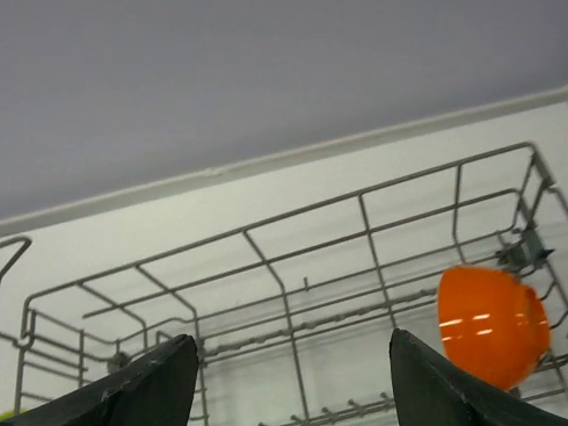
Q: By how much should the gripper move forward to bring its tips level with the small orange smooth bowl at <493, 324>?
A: 11.1 cm ahead.
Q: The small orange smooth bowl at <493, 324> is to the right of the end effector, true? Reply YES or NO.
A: YES.
